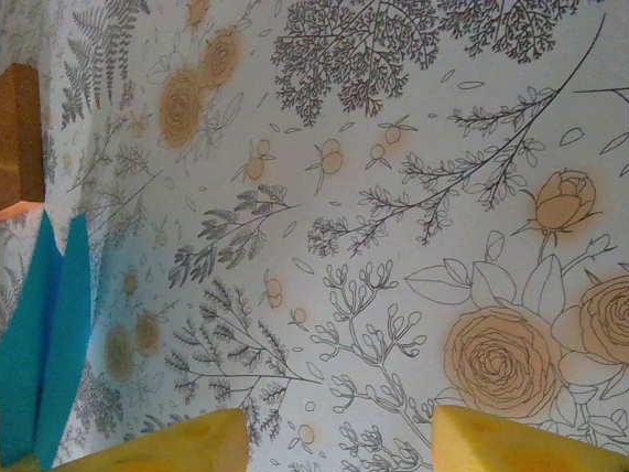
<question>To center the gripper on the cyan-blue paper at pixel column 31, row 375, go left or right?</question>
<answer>left</answer>
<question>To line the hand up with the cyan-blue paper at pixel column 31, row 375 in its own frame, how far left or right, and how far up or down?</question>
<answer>left: 7.5 in / down: 4.1 in</answer>
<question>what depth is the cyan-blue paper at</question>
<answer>10.6 in</answer>
